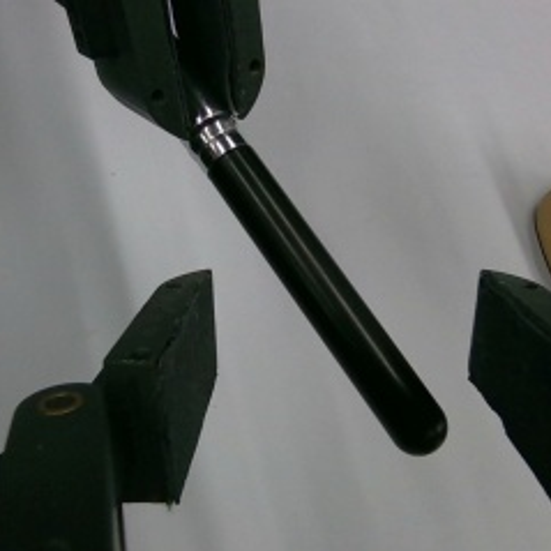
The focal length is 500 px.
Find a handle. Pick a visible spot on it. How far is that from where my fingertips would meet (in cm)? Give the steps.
Where the fingertips would meet: at (340, 305), depth ≈ 11.2 cm
Handle: at (397, 397), depth ≈ 10.0 cm
Forward = object depth − fingertip depth = 10.0 − 11.2 = -1.2 cm
Right of the fingertips ≈ 1.1 cm
Down from the fingertips ≈ 1.8 cm
Distance = √(forward² + right² + down²) = √((-1.2)² + 1.1² + 1.8²) = 2.4 cm
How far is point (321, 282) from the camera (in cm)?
10.4
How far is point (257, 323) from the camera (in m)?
0.204
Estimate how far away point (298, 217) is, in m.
0.109
